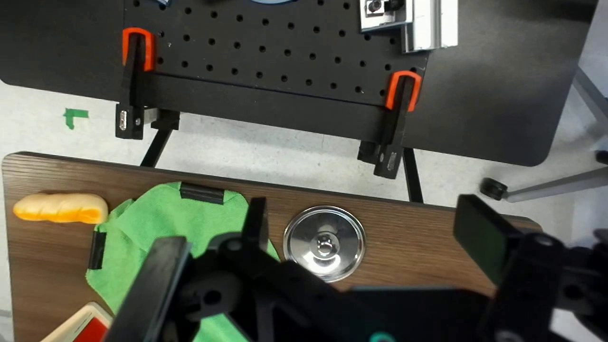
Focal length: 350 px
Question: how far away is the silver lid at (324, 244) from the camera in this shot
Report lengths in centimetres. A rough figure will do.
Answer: 42

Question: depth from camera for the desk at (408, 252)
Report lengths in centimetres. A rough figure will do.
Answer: 42

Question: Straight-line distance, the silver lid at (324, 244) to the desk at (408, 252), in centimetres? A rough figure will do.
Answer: 10

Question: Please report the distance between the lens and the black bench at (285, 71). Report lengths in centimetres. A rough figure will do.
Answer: 36

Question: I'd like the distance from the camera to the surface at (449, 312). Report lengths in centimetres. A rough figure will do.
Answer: 9

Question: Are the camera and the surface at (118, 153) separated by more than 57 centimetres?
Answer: yes

